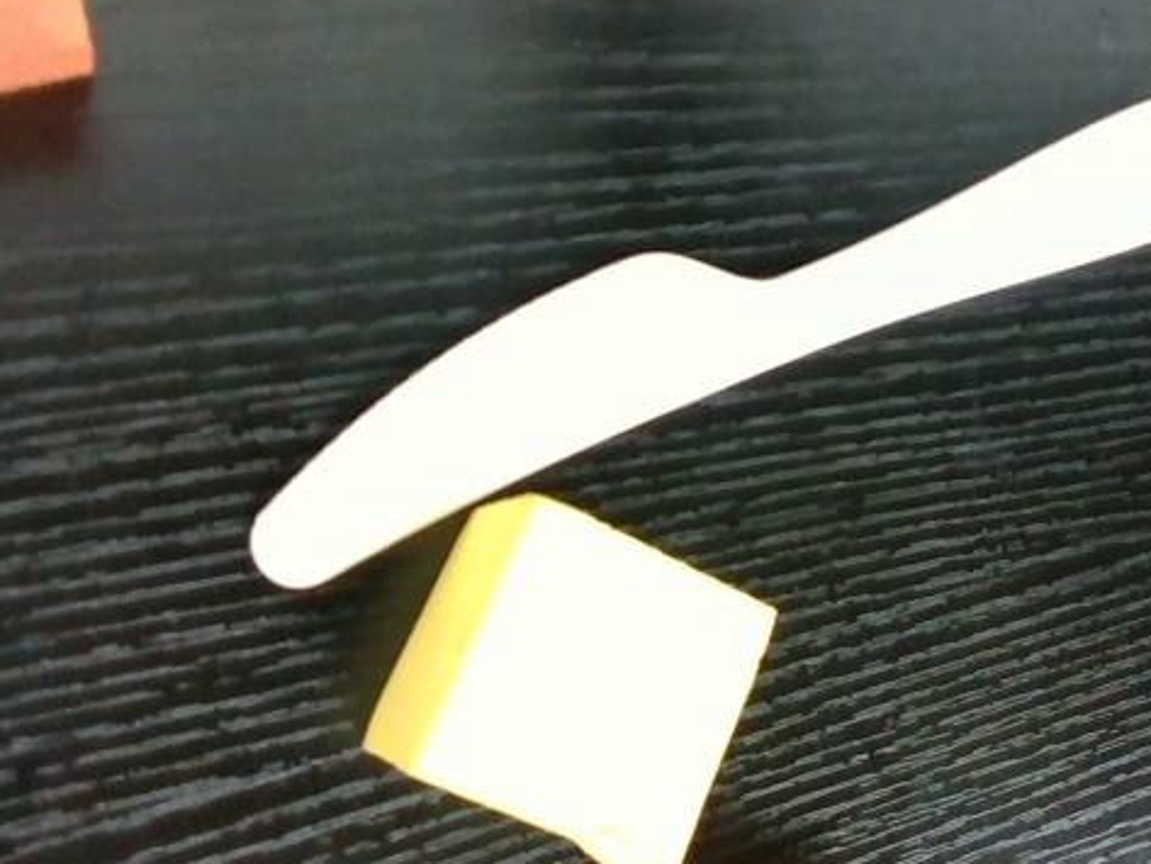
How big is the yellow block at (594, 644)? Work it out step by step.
Physical size ≈ 3.5 cm
Edge pixels: (512, 817), (643, 542)
Apparent size = sqrt((643 - 512)^2 + (817 - 542)^2) = 305 px
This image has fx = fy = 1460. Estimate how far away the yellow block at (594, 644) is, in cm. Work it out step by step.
Depth = focal length * physical size / apparent size = 1460 * 3.5 / 305 = 16.8 cm
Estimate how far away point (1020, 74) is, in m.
0.26
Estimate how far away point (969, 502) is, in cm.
24.2
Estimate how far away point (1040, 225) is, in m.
0.25
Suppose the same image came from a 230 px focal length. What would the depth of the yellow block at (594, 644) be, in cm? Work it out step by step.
Depth = focal length * physical size / apparent size = 230 * 3.5 / 305 = 2.6 cm
